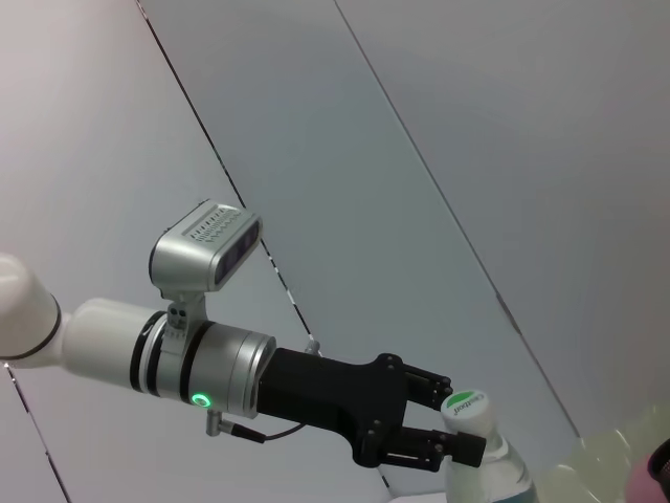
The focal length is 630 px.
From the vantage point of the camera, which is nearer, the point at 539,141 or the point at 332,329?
the point at 539,141

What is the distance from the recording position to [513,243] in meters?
0.639

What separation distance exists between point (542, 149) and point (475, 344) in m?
0.251

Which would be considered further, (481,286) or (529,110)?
(481,286)

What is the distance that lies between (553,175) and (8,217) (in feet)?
2.331

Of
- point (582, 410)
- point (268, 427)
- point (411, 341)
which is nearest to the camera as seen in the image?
point (582, 410)

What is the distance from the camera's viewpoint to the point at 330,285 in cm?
92.0

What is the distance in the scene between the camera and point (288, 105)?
0.849 meters

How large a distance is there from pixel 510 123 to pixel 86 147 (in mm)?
645

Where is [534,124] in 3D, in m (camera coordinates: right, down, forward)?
(0.173, -0.116, 0.575)

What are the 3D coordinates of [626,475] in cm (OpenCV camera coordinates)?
(24.6, 19.2, 55.3)

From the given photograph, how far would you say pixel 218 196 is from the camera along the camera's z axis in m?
1.018

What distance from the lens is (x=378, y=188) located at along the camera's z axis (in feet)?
2.516

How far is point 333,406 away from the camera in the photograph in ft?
1.430

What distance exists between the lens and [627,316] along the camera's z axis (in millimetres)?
570

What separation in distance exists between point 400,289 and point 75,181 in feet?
1.641

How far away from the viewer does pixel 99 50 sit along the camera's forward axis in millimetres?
1007
